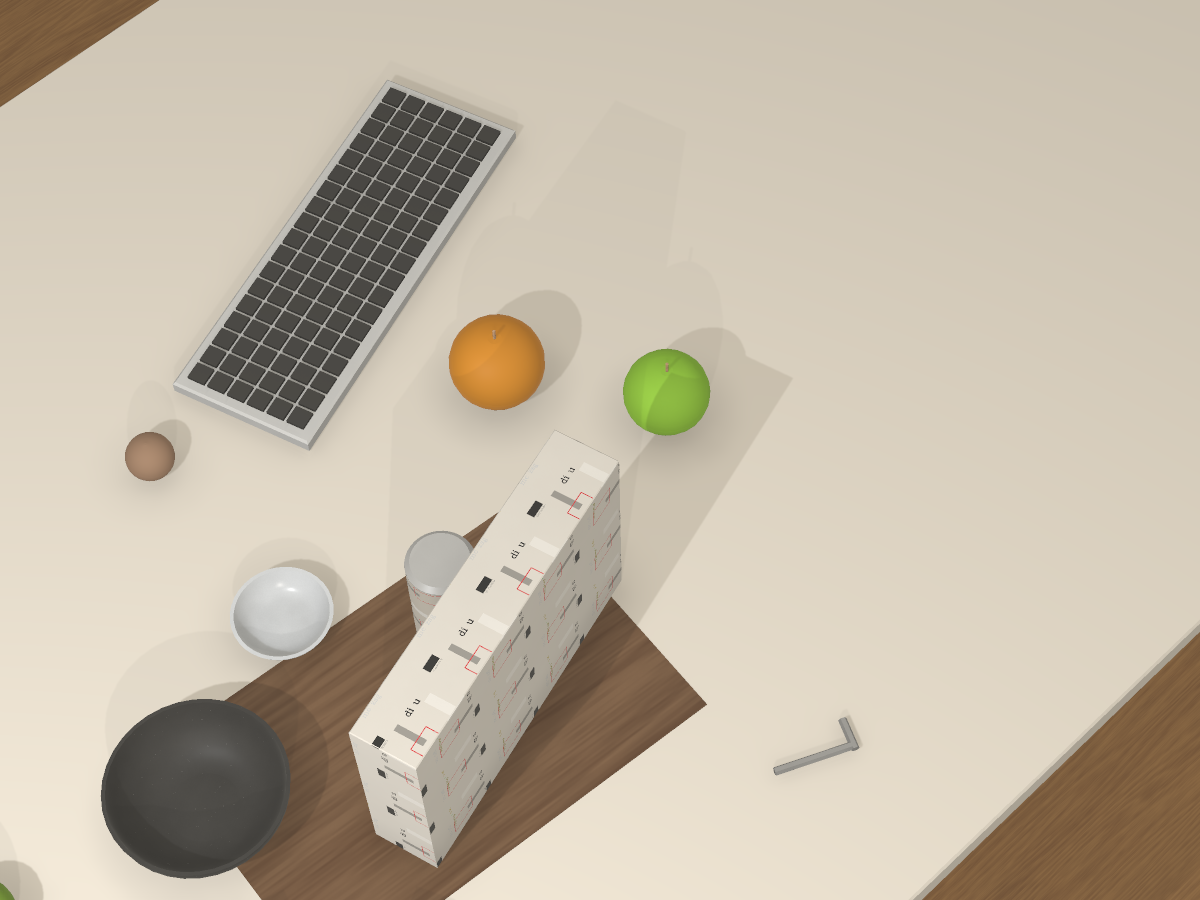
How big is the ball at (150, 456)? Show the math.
Physical span ≈ 3.9 cm
Opposite edges: (125, 456), (174, 456)
Span in pixels = 174 - 125 = 49 px
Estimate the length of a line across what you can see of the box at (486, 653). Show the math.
Physical span ≈ 32.3 cm
Opposite edges: (375, 828), (611, 458)
Span in pixels = √((611 - 375)² + (828 - 458)²) = 439 px
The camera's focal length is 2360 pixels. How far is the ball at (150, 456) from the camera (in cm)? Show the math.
Distance from the camera = focal length · physical span / span in pixels = 2360 · 3.9 / 49 = 187.8 cm
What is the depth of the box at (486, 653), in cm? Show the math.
Distance from the camera = focal length · physical span / span in pixels = 2360 · 32.3 / 439 = 173.6 cm
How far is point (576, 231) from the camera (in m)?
2.034
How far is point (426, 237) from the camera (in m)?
2.013
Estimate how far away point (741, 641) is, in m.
1.834
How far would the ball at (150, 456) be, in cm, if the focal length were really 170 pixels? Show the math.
Distance from the camera = focal length · physical span / span in pixels = 170 · 3.9 / 49 = 13.5 cm
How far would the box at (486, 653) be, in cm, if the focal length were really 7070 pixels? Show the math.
Distance from the camera = focal length · physical span / span in pixels = 7070 · 32.3 / 439 = 520.2 cm
